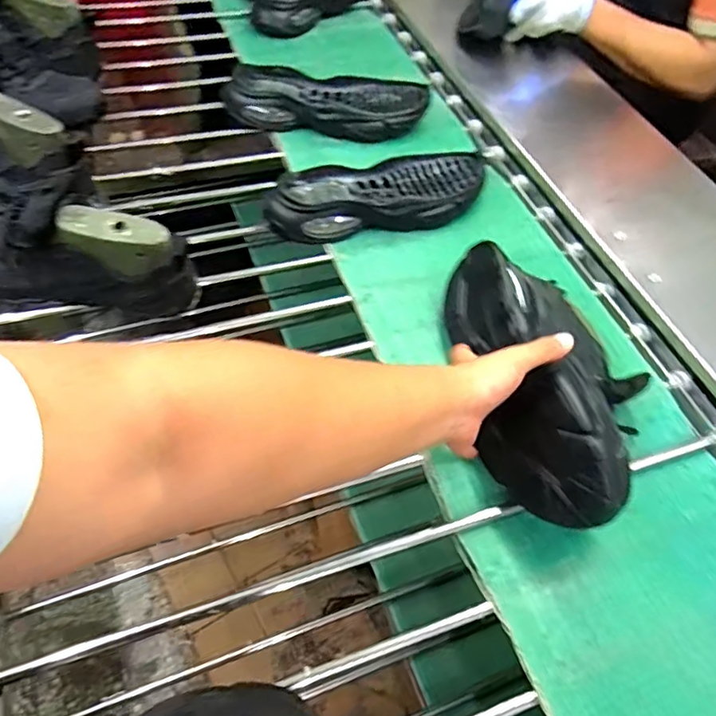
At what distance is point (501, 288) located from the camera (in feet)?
1.821

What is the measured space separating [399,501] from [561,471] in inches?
16.96

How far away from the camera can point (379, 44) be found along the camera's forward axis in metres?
1.028

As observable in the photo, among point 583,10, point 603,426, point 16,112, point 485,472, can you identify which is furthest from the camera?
point 583,10

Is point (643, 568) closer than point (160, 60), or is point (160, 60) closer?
point (643, 568)

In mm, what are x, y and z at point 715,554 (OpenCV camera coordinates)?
(322, 177, 513)

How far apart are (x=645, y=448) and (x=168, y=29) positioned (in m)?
0.969

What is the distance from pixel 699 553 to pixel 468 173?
521 millimetres

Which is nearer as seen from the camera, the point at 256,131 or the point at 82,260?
the point at 82,260

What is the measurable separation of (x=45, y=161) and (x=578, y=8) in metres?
0.873

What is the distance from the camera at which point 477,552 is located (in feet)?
1.658

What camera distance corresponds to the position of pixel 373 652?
450 mm

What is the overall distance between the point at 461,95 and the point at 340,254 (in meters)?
0.434

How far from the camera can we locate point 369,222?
0.718 m

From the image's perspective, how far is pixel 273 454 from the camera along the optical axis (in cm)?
30.0

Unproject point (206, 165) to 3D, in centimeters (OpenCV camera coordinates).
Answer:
(-21.1, -26.9, 79.6)

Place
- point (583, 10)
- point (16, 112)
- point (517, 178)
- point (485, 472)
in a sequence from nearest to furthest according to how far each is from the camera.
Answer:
point (485, 472) → point (16, 112) → point (517, 178) → point (583, 10)

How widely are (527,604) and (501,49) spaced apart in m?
0.947

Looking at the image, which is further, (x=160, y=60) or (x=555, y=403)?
(x=160, y=60)

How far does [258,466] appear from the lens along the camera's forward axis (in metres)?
0.295

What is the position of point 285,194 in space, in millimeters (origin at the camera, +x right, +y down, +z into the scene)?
(-89, -199, 693)

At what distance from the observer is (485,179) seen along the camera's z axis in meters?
0.763

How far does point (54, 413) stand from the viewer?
221 mm
